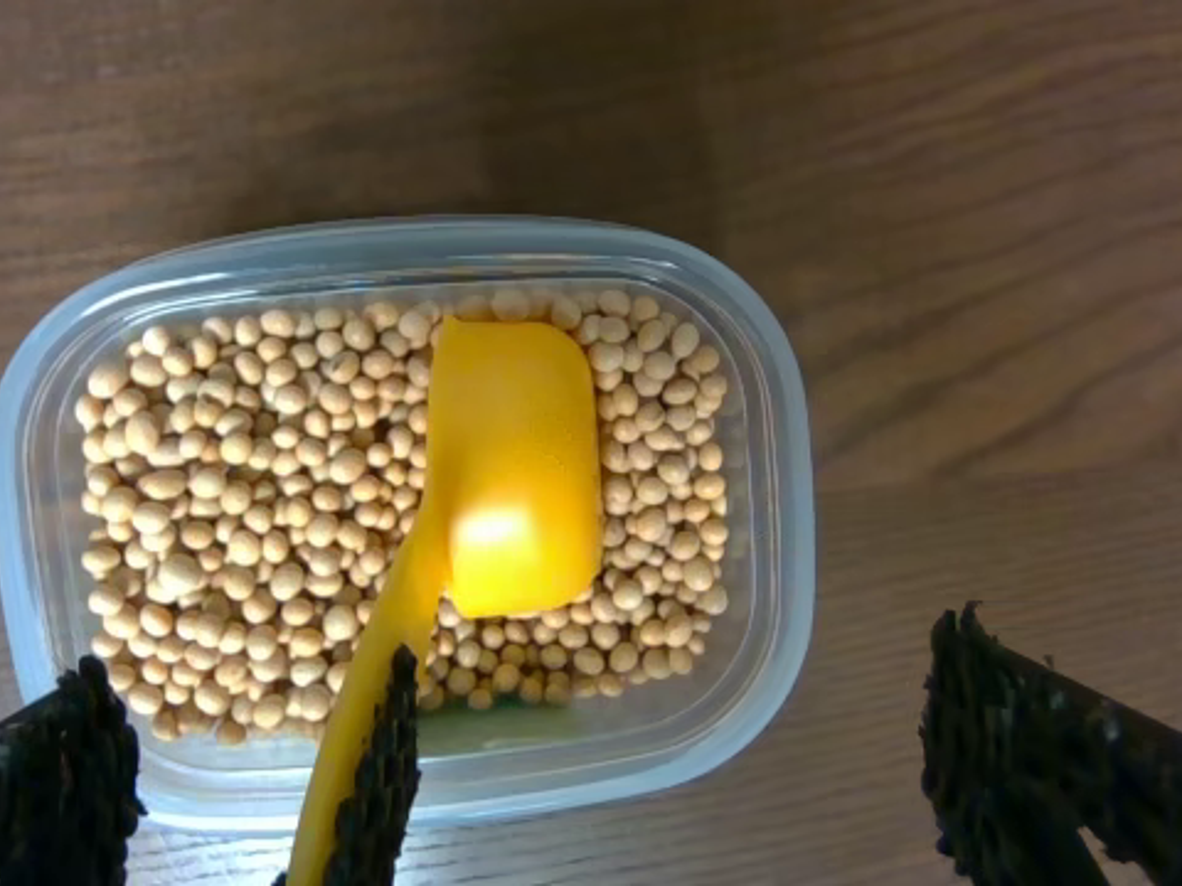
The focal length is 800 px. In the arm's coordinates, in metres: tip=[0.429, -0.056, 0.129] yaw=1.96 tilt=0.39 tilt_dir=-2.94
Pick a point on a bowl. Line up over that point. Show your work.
Bowl: pixel (515, 761)
Spot straight below the gripper: (482, 600)
Offset right in the picture ≈ 0.007 m
Offset up in the picture ≈ -0.036 m
Picture right, in the arm's axes = (cos(yaw), sin(yaw)) = (cos(1.96), sin(1.96)) = (-0.379, 0.925)
Picture up, in the arm's axes = (-sin(yaw), cos(yaw)) = (-0.925, -0.379)
Move = offset right * picture right + offset up * picture up = 0.007 * (-0.379, 0.925) + (-0.036) * (-0.925, -0.379) = (0.031, 0.020) m
New position = tip + move = (0.429, -0.056) + (0.031, 0.020) = (0.460, -0.036) m
Distance to move = sqrt(0.031^2 + 0.020^2) = 0.037 m
Lined up before moving (within 0.02 m)? 0.037 >= 0.02, so no
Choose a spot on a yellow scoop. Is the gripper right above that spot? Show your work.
Yellow scoop: pixel (503, 537)
Spot straight below the gripper: (482, 600)
Offset right in the picture ≈ 0.003 m
Offset up in the picture ≈ 0.014 m
Picture right, in the arm's axes = (cos(yaw), sin(yaw)) = (cos(1.96), sin(1.96)) = (-0.379, 0.925)
Picture up, in the arm's axes = (-sin(yaw), cos(yaw)) = (-0.925, -0.379)
Move = offset right * picture right + offset up * picture up = 0.003 * (-0.379, 0.925) + 0.014 * (-0.925, -0.379) = (-0.014, -0.003) m
New position = tip + move = (0.429, -0.056) + (-0.014, -0.003) = (0.415, -0.059) m
Distance to move = sqrt((-0.014)^2 + (-0.003)^2) = 0.014 m
Lined up (within 0.02 m)? 0.014 < 0.02, so yes
